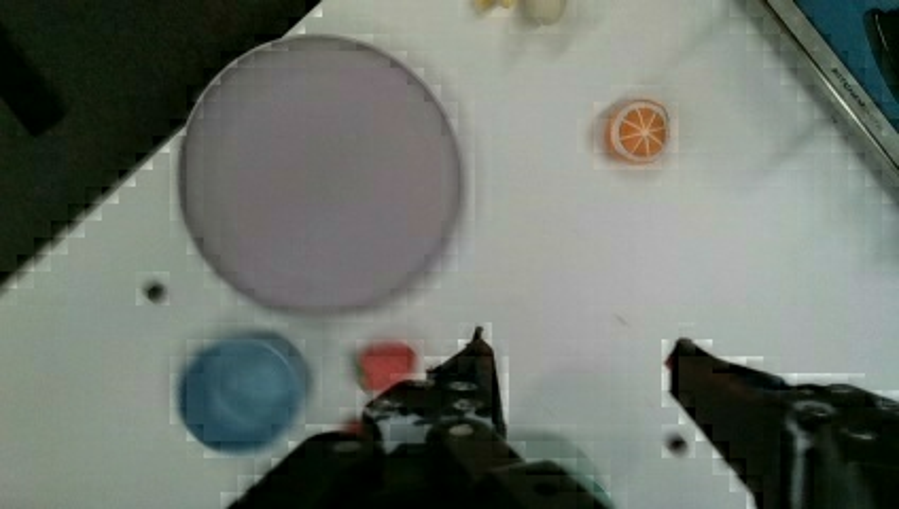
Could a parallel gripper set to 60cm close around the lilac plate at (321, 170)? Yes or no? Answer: Yes.
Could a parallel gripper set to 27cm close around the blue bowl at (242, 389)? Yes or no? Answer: Yes.
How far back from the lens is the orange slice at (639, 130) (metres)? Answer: 0.594
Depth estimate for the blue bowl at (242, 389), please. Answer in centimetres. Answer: 57.8
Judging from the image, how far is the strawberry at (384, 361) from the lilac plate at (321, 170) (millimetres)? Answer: 178
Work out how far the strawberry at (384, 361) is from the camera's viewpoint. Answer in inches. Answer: 22.9
